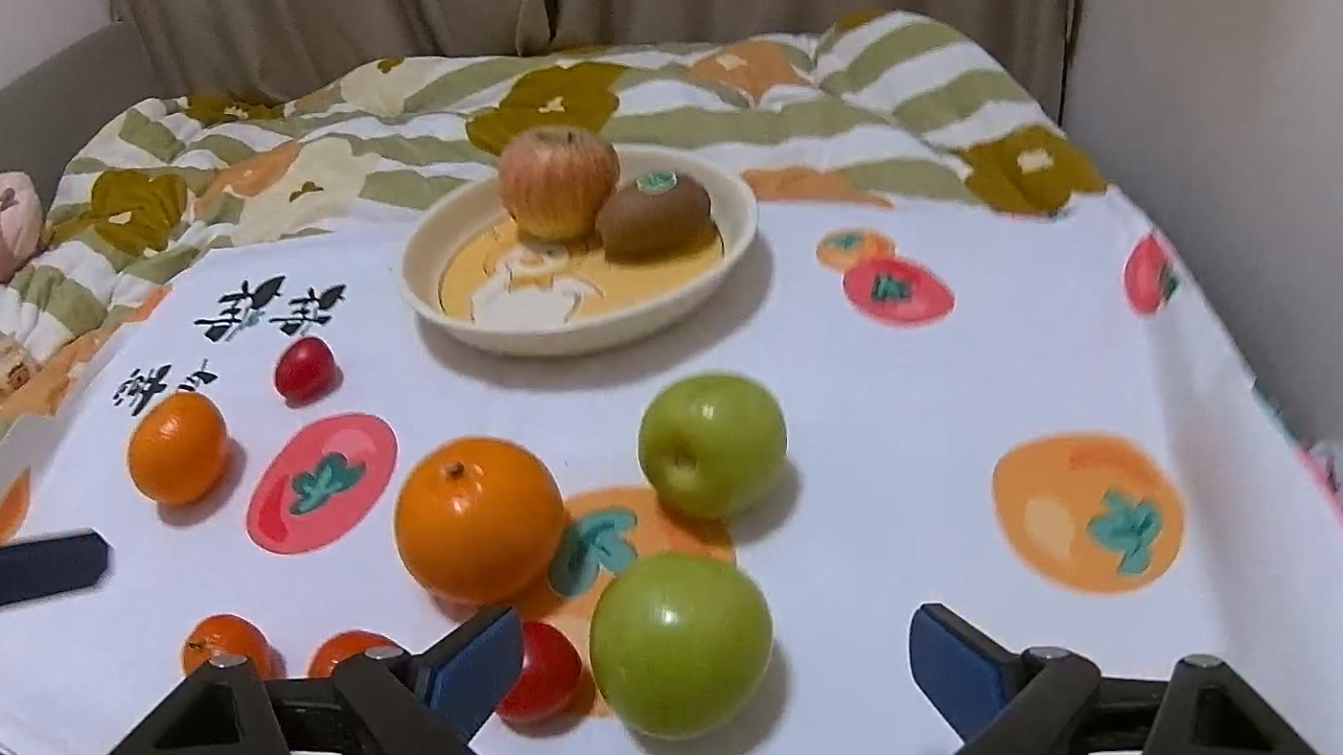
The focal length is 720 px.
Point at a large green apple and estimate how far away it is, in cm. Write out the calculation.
Position in the image: (683, 627)
Endpoints: (681, 554), (681, 739)
Span in the image = 739 - 554 = 185 px
Actual span ≈ 5.4 cm
Depth = focal length * actual span / span in the image = 720 * 5.4 / 185 = 21.0 cm
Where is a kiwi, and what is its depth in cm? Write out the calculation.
Position in the image: (661, 212)
Endpoints: (598, 233), (708, 196)
Span in the image = sqrt((708 - 598)^2 + (233 - 196)^2) = 116 px
Actual span ≈ 6.3 cm
Depth = focal length * actual span / span in the image = 720 * 6.3 / 116 = 39.1 cm
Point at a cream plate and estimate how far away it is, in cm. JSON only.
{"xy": [512, 298], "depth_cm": 36.8}
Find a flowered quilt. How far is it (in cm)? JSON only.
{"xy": [778, 100], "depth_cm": 89.0}
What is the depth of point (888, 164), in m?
0.78
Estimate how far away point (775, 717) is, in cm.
21.5
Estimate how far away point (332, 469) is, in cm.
29.8
